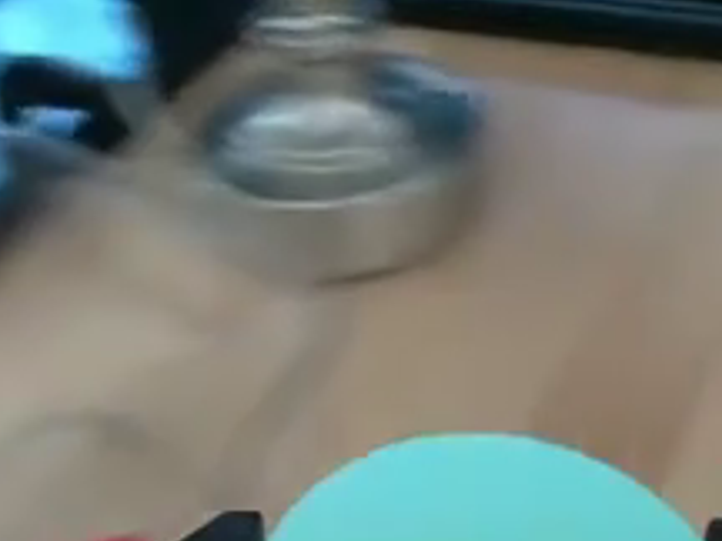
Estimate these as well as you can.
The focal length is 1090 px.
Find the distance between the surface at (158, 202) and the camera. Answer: 48.7 cm
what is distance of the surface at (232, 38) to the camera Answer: 59.8 cm
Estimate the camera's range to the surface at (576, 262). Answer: 42.3 cm
